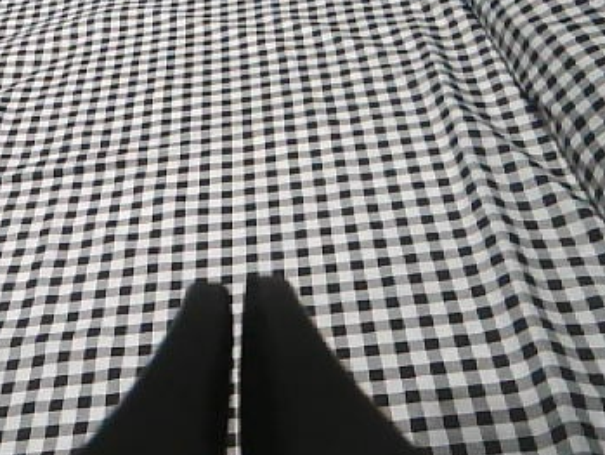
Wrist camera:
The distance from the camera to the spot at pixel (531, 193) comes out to 71.2 centimetres.
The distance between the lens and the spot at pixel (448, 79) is 83.2 centimetres.
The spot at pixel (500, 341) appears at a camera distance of 61.7 centimetres.
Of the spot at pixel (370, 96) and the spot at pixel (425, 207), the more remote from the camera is the spot at pixel (370, 96).
